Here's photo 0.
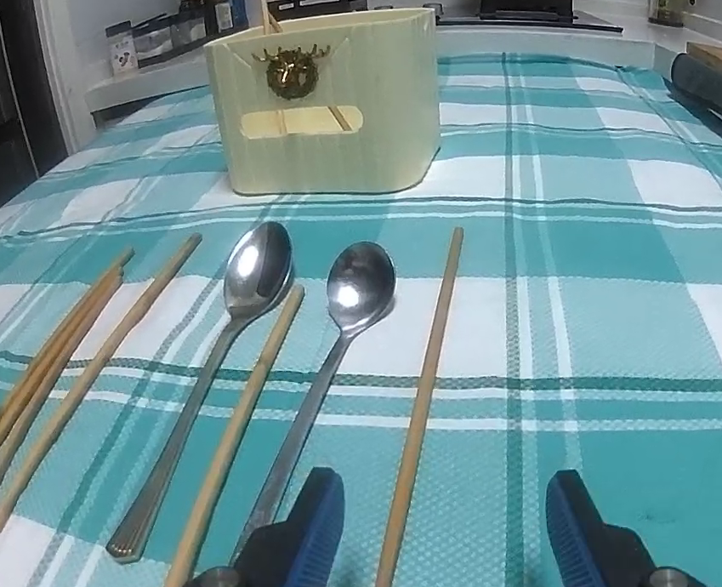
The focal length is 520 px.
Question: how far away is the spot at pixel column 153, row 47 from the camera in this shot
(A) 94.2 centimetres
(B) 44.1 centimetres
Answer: A

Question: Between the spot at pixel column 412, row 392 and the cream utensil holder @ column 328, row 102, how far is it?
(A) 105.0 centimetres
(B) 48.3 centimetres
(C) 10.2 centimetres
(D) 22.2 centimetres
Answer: D

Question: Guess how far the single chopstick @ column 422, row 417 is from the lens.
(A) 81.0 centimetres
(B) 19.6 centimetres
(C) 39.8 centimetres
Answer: B

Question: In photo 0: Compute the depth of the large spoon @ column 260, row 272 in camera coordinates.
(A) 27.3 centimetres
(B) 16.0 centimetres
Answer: A

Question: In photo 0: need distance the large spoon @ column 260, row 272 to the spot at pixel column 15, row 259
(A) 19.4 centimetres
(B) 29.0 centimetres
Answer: B

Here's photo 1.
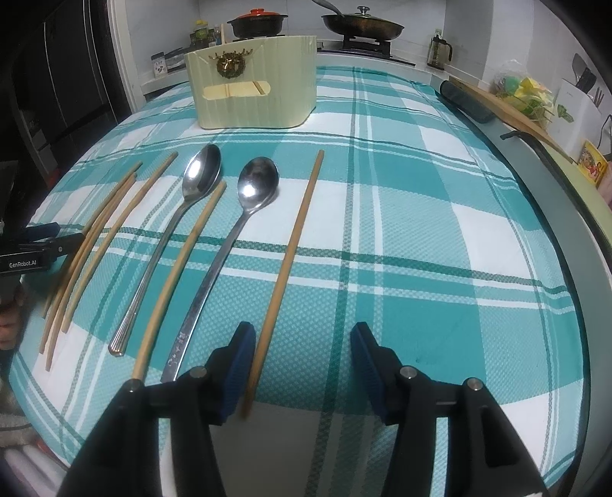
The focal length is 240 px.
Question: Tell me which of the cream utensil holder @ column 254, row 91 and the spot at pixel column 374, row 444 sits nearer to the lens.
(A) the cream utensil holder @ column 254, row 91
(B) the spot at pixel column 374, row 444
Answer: B

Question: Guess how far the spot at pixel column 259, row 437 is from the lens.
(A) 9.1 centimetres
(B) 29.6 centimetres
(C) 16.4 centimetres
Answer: A

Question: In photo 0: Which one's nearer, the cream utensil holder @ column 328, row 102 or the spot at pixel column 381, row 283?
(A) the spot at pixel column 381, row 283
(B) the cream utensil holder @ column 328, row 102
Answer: A

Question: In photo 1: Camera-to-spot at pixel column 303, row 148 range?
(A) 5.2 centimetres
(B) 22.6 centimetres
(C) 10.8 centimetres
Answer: B

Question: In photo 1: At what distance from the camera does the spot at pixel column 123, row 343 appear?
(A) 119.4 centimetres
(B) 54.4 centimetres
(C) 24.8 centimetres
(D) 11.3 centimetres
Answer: D

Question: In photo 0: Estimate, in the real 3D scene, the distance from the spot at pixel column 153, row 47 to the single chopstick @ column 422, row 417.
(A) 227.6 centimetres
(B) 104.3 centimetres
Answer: B

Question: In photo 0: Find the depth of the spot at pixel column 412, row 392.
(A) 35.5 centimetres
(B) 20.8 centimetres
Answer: B

